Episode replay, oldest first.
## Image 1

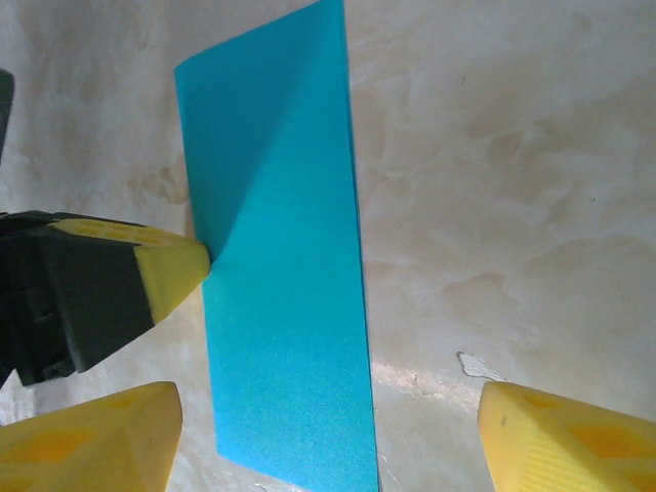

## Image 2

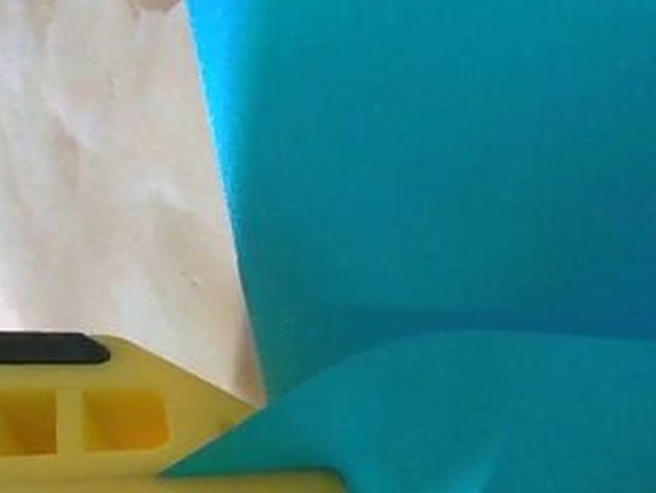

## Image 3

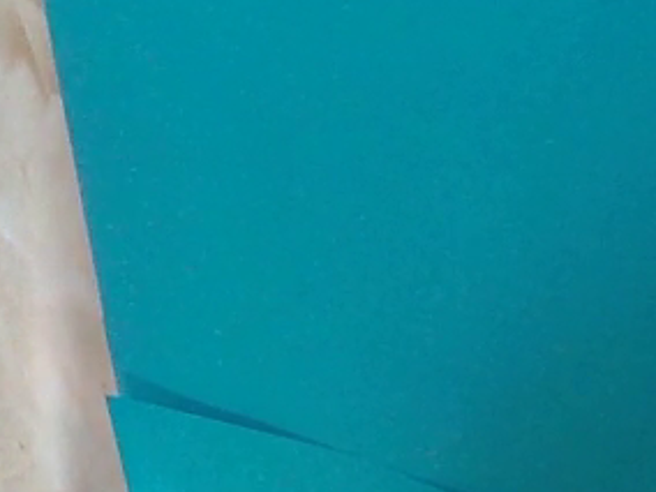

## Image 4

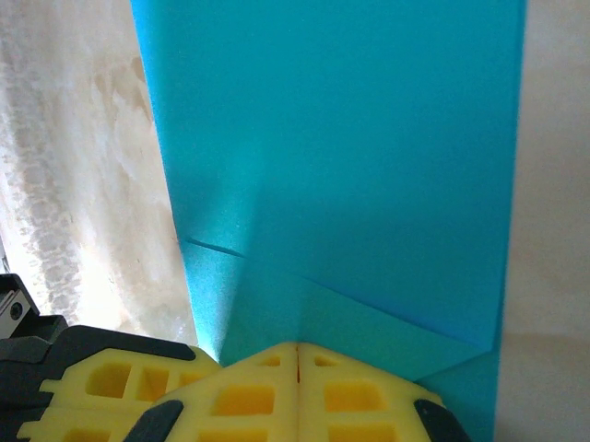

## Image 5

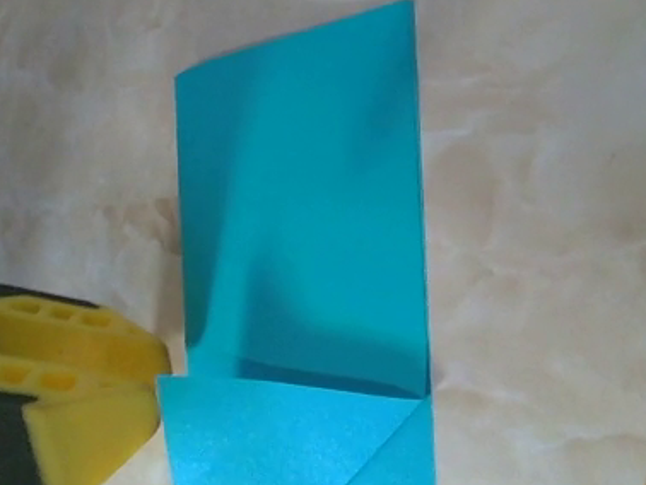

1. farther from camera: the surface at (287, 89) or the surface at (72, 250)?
the surface at (72, 250)
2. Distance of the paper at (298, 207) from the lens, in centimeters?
roughly 20.2 centimeters
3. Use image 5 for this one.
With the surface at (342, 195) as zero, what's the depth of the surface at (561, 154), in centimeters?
roughly -4.1 centimeters
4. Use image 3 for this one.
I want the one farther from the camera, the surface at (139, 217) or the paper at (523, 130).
the surface at (139, 217)
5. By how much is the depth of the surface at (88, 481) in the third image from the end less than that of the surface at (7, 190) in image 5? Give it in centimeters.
18.9 centimeters
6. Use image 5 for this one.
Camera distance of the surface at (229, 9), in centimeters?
roughly 22.3 centimeters
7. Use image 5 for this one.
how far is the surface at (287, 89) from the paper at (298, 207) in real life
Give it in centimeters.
roughly 3.6 centimeters
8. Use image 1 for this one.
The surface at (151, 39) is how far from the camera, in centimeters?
roughly 20.9 centimeters
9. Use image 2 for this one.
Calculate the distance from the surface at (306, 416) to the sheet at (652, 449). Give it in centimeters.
roughly 4.1 centimeters
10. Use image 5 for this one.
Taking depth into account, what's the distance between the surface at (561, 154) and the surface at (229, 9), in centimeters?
roughly 12.6 centimeters
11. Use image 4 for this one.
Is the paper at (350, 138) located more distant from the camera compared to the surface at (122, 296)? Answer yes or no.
no
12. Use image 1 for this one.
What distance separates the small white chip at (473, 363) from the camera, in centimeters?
roughly 12.7 centimeters
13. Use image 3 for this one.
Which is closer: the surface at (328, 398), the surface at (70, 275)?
the surface at (328, 398)
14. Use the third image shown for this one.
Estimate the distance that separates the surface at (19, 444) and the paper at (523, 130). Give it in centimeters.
roughly 12.5 centimeters
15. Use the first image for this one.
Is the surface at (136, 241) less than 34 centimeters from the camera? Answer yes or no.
yes
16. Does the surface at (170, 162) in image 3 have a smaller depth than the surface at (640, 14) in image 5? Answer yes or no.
yes
